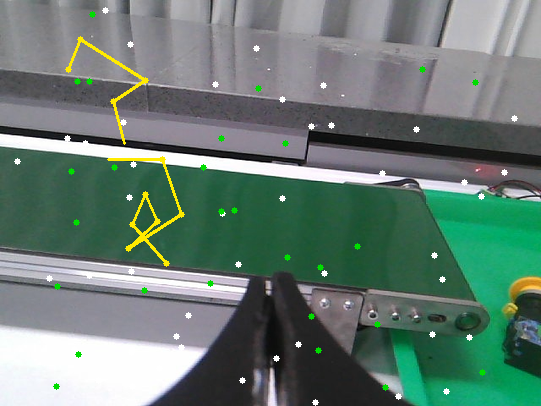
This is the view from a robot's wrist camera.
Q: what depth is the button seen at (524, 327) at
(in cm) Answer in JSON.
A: {"answer_cm": 30.9}
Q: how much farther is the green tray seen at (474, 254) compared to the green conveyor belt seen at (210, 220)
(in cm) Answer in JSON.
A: {"answer_cm": 10.8}
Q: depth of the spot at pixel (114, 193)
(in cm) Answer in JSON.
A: {"answer_cm": 35.2}
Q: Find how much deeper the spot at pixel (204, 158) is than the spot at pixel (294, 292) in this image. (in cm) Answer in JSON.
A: {"answer_cm": 48.6}
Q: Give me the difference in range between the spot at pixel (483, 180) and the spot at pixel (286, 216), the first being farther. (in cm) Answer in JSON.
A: {"answer_cm": 24.7}
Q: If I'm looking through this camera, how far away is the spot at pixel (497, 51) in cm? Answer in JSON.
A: {"answer_cm": 106.5}
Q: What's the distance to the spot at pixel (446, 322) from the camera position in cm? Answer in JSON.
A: {"answer_cm": 27.4}
